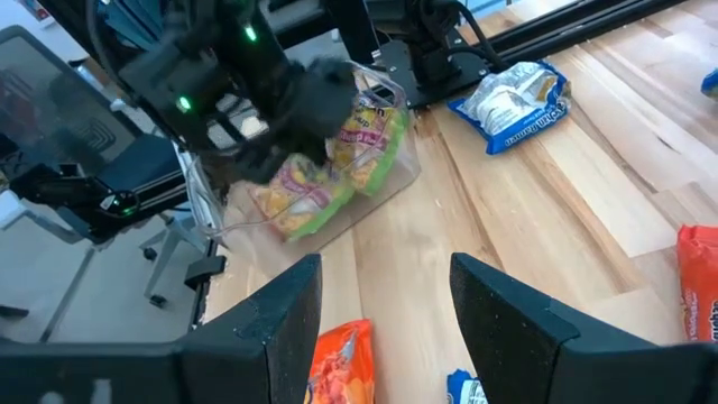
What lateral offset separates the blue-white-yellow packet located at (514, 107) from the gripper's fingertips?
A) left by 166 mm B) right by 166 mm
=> B) right by 166 mm
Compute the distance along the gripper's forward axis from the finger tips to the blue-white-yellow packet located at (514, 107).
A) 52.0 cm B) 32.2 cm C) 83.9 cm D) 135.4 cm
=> B) 32.2 cm
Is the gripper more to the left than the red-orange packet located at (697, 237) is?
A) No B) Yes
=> B) Yes
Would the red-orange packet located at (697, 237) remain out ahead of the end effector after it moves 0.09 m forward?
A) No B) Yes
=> B) Yes
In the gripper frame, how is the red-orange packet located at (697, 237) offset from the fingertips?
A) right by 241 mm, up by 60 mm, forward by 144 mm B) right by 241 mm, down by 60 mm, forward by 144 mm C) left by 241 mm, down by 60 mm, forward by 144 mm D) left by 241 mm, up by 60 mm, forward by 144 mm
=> B) right by 241 mm, down by 60 mm, forward by 144 mm
